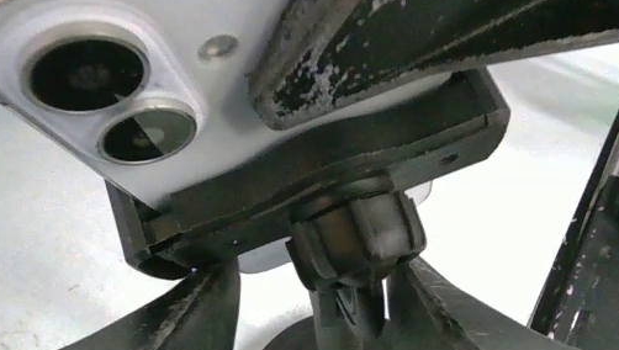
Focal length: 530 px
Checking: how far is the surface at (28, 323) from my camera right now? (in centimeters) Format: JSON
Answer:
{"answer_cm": 31}
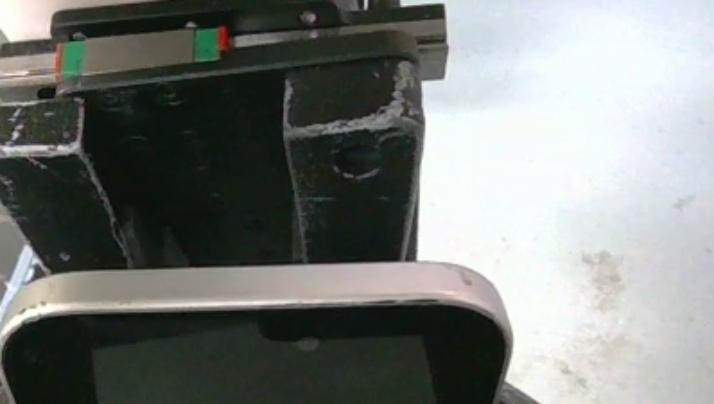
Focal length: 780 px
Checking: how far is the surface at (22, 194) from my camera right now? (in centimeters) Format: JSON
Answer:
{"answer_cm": 13}
